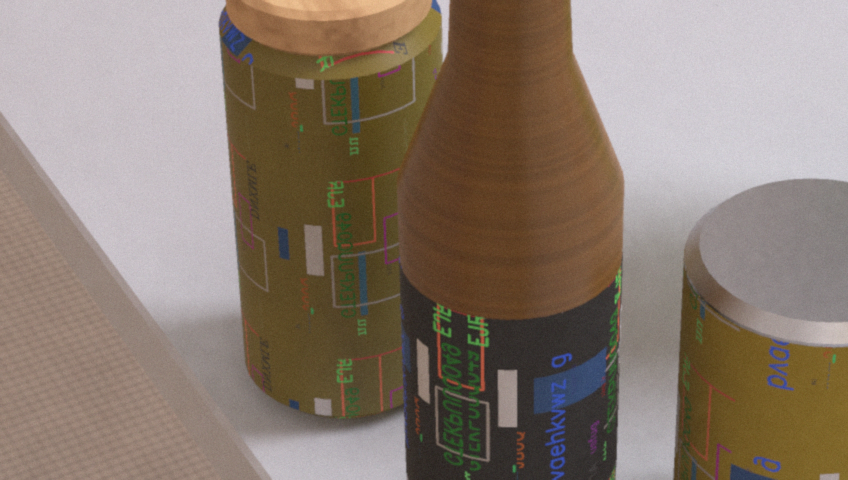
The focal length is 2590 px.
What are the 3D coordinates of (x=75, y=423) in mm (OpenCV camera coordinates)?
(-280, 147, 2083)

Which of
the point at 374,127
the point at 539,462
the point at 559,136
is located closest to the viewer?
the point at 559,136

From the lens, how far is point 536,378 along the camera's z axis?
0.684 metres

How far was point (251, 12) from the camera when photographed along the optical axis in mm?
738

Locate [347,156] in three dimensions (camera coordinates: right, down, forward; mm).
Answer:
(-22, -24, 754)

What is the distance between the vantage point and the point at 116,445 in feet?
6.758

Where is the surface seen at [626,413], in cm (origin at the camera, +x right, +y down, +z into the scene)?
(6.4, 5.5, 81.9)

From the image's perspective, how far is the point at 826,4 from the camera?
3.338 ft

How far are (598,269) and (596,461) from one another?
0.219ft

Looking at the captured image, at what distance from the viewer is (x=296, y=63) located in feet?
2.428

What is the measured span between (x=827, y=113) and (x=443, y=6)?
0.533 ft

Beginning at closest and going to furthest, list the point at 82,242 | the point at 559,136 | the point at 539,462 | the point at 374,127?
the point at 559,136 → the point at 539,462 → the point at 374,127 → the point at 82,242

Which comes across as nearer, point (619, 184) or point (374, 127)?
point (619, 184)

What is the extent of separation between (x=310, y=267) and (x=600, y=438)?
116mm

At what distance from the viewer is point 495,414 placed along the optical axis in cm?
69.1

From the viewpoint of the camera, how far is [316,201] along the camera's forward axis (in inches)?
30.06

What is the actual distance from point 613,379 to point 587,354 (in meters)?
0.022

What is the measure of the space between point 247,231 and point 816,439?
19.2 centimetres

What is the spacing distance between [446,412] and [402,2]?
12.1 centimetres

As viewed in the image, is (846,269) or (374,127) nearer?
(846,269)

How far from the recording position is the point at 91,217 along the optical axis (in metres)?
0.911

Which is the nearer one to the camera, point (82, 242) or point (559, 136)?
point (559, 136)

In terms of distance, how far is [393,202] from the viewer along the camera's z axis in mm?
770
